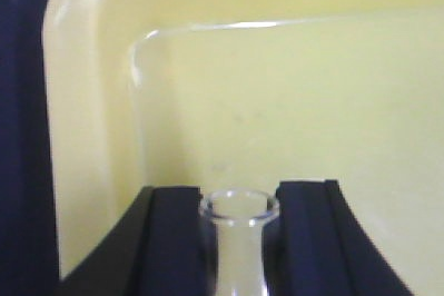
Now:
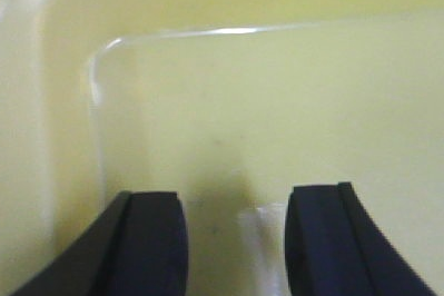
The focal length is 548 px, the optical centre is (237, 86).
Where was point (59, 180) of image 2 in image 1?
[112, 145]
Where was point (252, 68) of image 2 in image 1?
[267, 57]
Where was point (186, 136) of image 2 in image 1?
[211, 114]
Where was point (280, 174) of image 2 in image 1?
[293, 147]
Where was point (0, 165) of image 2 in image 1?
[66, 131]
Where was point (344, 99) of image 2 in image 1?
[347, 85]
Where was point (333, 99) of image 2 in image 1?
[338, 85]
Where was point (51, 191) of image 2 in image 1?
[106, 154]
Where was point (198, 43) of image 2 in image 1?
[222, 36]
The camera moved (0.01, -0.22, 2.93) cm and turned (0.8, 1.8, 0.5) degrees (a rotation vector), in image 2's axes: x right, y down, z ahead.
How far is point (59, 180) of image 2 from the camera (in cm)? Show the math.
Match in image 1: (112, 145)
Lens distortion: small
With the camera's turn undone = (112, 145) rotated by (-0.8, -1.8, -0.5) degrees = (94, 154)
Disparity in x = 94 - 59 = 35 px
Pixels from centre = 94 - 237 = -143 px
Depth = (focal length * move right - pixels from centre * move ahead) / disparity = (548 * 0.01 - (-143) * 2.93) / 35 = (5.48 - (-418.99)) / 35 = 424.47 / 35 = 12.1 cm
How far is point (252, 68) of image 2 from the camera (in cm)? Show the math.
Match in image 1: (267, 57)
Lens distortion: small
With the camera's turn undone = (267, 57) rotated by (-0.8, -1.8, -0.5) degrees = (250, 65)
Disparity in y = 65 - 68 = -3 px, too small to triangulate
Estimated depth ~ 17.7 cm
